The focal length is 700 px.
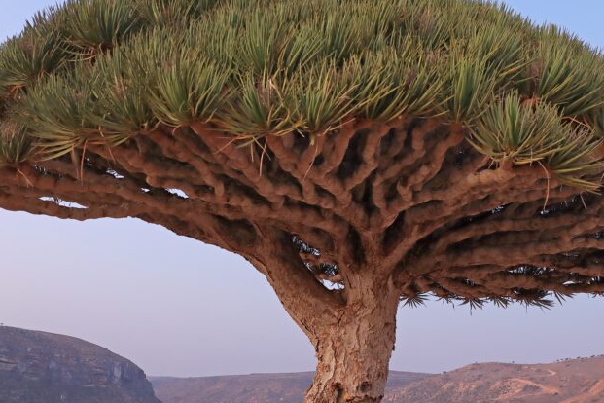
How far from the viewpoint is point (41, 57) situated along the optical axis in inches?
230

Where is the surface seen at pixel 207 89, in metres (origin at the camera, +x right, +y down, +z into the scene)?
(-0.59, -0.70, 4.46)

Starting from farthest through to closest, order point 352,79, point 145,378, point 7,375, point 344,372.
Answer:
1. point 145,378
2. point 7,375
3. point 344,372
4. point 352,79

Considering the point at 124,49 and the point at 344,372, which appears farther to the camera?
the point at 344,372

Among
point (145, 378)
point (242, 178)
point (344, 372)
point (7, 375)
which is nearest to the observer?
point (242, 178)

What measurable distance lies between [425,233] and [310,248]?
2.31 m

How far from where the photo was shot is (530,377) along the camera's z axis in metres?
42.4

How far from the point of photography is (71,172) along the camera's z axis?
545cm

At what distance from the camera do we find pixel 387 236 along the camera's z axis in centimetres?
673

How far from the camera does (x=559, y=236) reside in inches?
248

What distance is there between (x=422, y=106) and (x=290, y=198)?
61.6 inches

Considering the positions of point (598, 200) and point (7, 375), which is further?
point (7, 375)

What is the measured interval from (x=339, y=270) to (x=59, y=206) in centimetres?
268

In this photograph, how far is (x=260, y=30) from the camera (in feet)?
15.7

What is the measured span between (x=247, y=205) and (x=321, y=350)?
6.41 ft

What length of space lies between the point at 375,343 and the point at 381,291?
50 centimetres

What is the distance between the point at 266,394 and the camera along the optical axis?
4755cm

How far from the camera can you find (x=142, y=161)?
5.12m

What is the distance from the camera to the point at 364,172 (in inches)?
206

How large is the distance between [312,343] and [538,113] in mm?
3555

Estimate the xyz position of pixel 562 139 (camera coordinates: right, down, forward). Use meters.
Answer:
(1.67, -0.40, 4.42)

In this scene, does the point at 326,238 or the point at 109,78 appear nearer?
the point at 109,78

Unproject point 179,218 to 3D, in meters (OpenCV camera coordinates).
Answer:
(-1.20, 0.17, 6.95)
